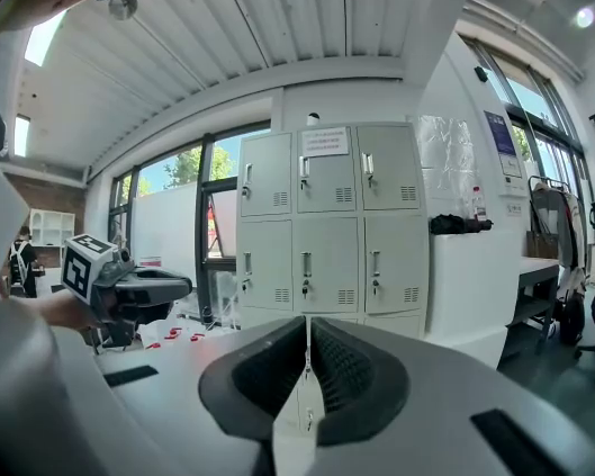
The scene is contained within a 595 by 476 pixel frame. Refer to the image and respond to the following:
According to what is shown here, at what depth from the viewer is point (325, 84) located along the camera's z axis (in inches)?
49.64

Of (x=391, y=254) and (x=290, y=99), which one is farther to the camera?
(x=290, y=99)

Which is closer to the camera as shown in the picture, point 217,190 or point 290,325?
point 290,325

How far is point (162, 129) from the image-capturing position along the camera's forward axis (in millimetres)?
1606

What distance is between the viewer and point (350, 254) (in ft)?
2.386

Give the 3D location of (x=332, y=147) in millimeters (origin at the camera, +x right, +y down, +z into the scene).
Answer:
(167, -439, 755)

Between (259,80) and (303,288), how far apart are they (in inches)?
73.68

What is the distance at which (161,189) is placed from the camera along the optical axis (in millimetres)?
1978

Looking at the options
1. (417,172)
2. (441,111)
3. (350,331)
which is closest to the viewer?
(350,331)

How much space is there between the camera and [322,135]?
0.766 meters

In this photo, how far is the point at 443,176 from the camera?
2.281 ft

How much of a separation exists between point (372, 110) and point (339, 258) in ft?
4.425

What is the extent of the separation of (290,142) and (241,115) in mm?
1254

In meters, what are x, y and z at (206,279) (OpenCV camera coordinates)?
(-0.955, 0.439, 1.659)

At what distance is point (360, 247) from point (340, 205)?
0.681 feet

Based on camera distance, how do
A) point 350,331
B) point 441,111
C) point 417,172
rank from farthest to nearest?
1. point 441,111
2. point 417,172
3. point 350,331

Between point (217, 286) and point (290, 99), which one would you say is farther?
point (217, 286)

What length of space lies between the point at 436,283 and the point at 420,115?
3.153 feet

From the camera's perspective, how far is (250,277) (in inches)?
32.48

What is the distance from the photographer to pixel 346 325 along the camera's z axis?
0.095m

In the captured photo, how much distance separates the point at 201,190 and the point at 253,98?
43.18 inches

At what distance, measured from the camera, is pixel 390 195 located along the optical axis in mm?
694

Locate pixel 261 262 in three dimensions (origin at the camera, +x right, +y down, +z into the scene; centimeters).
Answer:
(-17.4, 12.0, 81.3)
